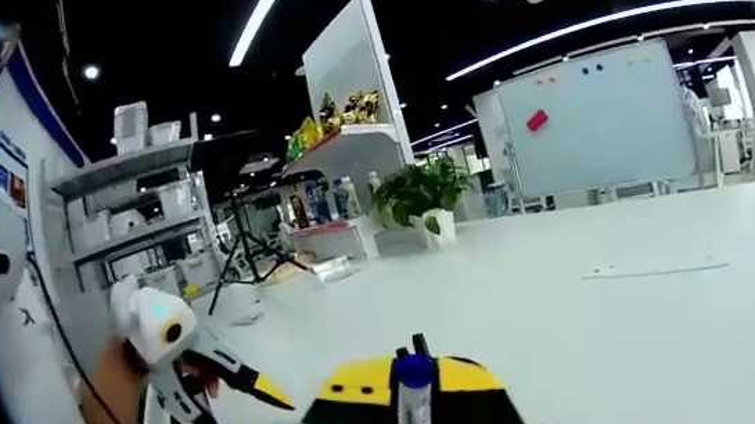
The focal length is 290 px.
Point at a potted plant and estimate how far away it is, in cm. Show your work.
Pixel: (419, 196)
Opposite edges: (378, 187), (455, 205)
Apparent span = √((455 - 378)² + (205 - 187)²) = 79 px
Physical span ≈ 27.9 cm
Depth = focal length · physical span / apparent span = 290 · 27.9 / 79 = 102.4 cm
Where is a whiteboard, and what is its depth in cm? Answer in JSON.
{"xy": [618, 126], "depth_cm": 98.6}
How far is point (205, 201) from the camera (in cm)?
175.1
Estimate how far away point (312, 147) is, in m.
1.251
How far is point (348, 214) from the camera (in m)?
1.224
